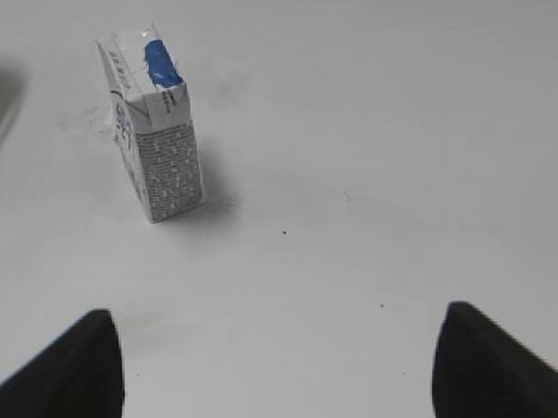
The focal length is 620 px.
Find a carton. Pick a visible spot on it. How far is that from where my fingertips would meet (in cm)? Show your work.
Where the fingertips would meet: at (282, 358), depth ≈ 12.1 cm
Carton: at (150, 126), depth ≈ 33.9 cm
Forward = object depth - fingertip depth = 33.9 - 12.1 = 21.8 cm
Right of the fingertips ≈ -7.4 cm
Down from the fingertips ≈ -8.1 cm
Total distance = sqrt(forward^2 + right^2 + down^2) = sqrt(21.8^2 + (-7.4)^2 + (-8.1)^2) = 24.4 cm
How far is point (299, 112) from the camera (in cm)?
47.0
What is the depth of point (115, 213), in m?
0.408
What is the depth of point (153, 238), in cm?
39.6
